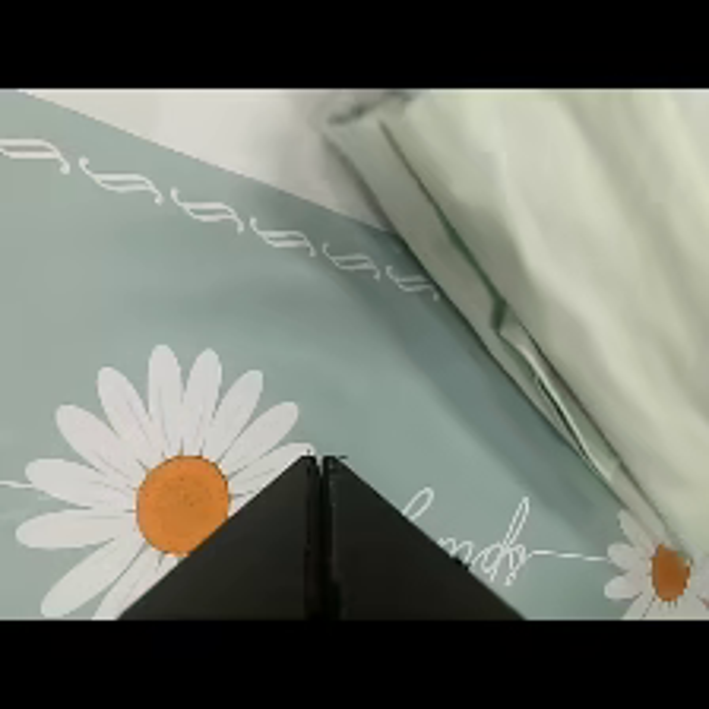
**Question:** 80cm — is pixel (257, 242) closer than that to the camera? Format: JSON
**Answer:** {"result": true}

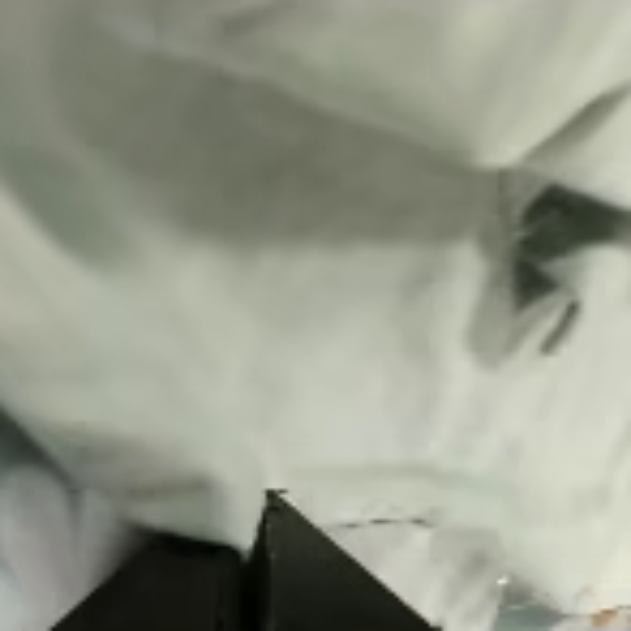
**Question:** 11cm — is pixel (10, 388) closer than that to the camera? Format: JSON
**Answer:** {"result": false}

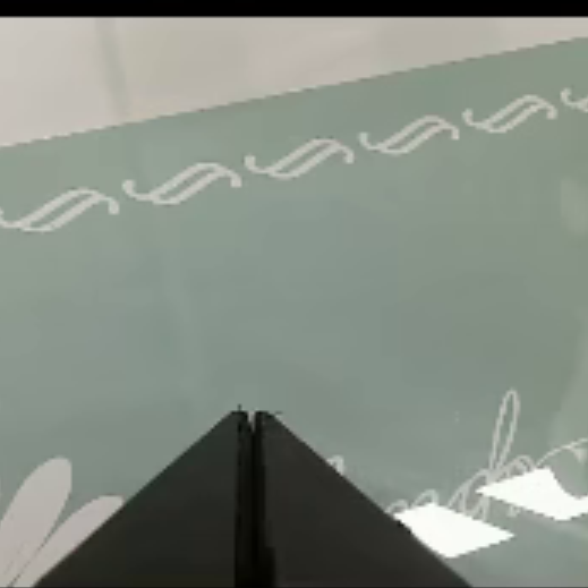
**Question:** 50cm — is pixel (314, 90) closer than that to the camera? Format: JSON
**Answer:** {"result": true}

